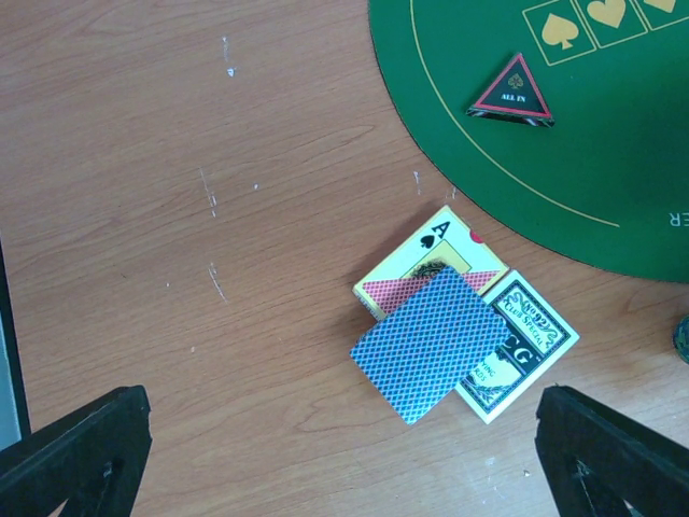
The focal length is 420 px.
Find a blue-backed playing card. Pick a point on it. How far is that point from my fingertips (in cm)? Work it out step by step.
Where the fingertips would meet: pixel (343, 412), depth ≈ 9.5 cm
Blue-backed playing card: pixel (415, 355), depth ≈ 27.5 cm
Ahead = object depth − fingertip depth = 27.5 − 9.5 = 18.0 cm
Right of the fingertips ≈ 4.8 cm
Down from the fingertips ≈ 2.8 cm
Distance = √(ahead² + right² + down²) = √(18.0² + 4.8² + 2.8²) = 18.8 cm
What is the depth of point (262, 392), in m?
0.312
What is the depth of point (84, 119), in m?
0.358
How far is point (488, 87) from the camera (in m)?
0.338
